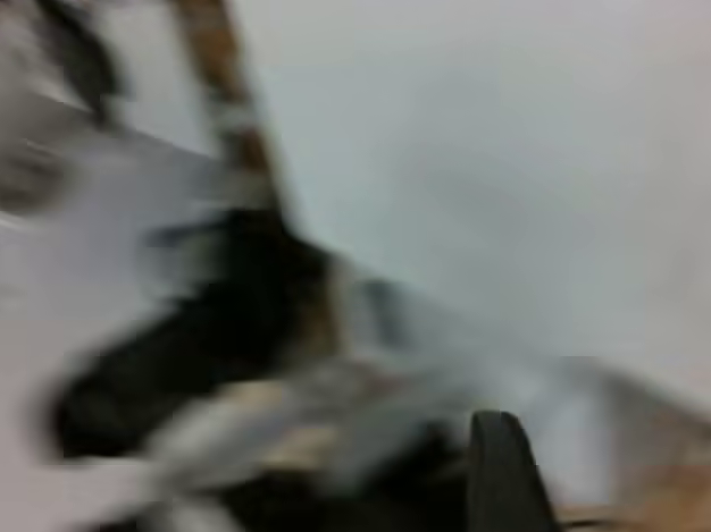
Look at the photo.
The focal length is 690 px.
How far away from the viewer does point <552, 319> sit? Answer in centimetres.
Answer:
~56.9 centimetres.
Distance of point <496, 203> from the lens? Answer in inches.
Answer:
~21.9 inches.
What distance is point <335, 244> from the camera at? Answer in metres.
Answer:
~0.835 metres.
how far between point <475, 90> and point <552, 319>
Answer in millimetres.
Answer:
~196 millimetres.
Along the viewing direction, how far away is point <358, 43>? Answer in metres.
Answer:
~0.604 metres.
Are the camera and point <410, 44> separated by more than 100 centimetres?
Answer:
Nope.
